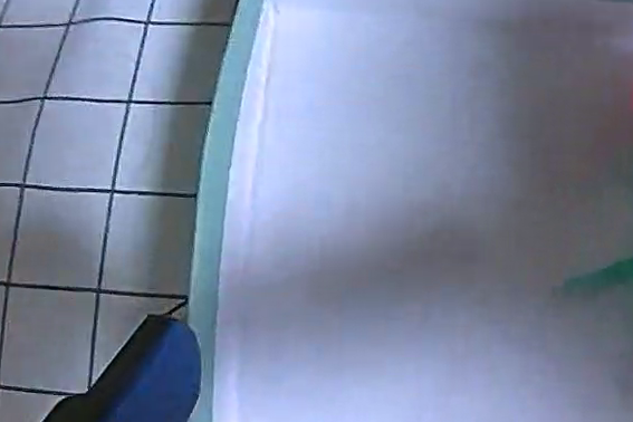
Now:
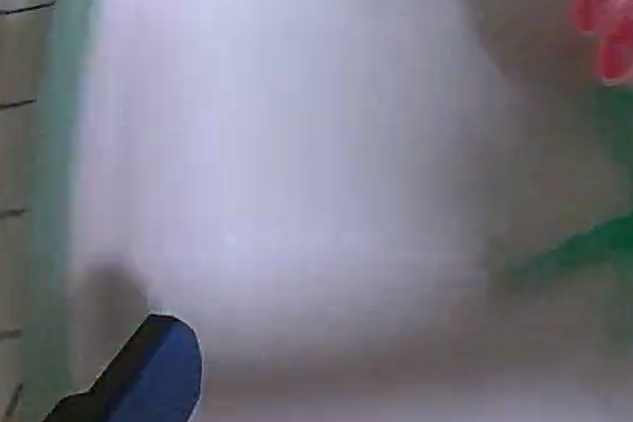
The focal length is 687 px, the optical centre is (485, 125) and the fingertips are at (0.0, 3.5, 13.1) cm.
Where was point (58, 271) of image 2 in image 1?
[218, 243]
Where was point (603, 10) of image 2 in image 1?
out of view
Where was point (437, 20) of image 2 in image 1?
[521, 87]
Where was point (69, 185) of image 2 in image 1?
[228, 176]
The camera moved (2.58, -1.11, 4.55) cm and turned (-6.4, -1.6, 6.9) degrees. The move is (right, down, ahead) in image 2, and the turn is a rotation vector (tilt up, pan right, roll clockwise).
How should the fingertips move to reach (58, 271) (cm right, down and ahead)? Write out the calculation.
Same point in image 1: (218, 243)
Lens distortion: too large to triangulate
Estimated depth ~ 11.4 cm
Right of the camera ~ -8.4 cm
Down from the camera ~ 2.9 cm
From the fingertips = (right, down, depth) - fingertips = (-8.4, 2.9, 11.4) - (0.0, 3.5, 13.1) = (-8.4, -0.6, -1.7) cm
Would the fingertips close on that exact spot? no
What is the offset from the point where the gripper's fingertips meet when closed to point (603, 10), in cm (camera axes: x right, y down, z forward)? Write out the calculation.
Same point in image 1: out of view, so can't triangulate
Estimated depth ~ 13.6 cm
Right of the camera = (x - centre x) * depth / focal length = (603 - 485) * 13.6 / 687 = 2.3 cm
Down from the camera = (y - centre y) * depth / focal length = (10 - 125) * 13.6 / 687 = -2.3 cm
From the fingertips = (right, down, depth) - fingertips = (2.3, -2.3, 13.6) - (0.0, 3.5, 13.1) = (2.3, -5.8, 0.5) cm
Would the fingertips close on that exact spot? no
